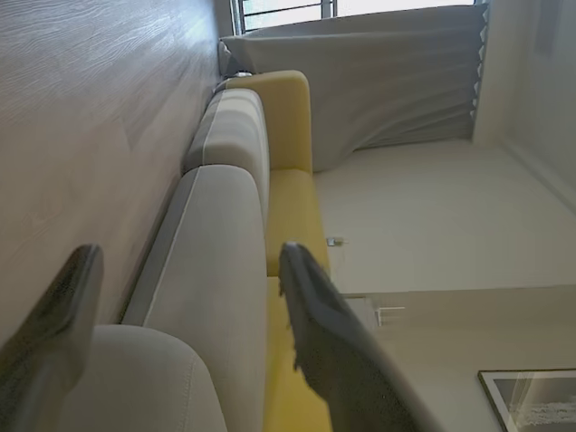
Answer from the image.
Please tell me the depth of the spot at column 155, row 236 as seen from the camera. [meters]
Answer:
1.49
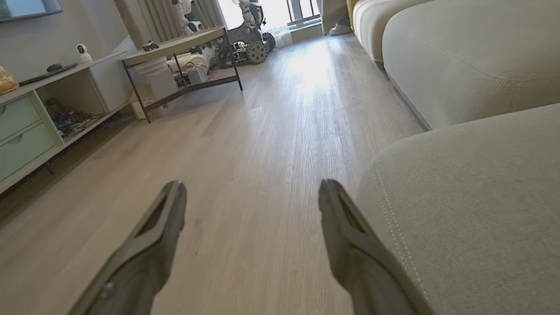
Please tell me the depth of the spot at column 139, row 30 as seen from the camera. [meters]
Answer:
2.74
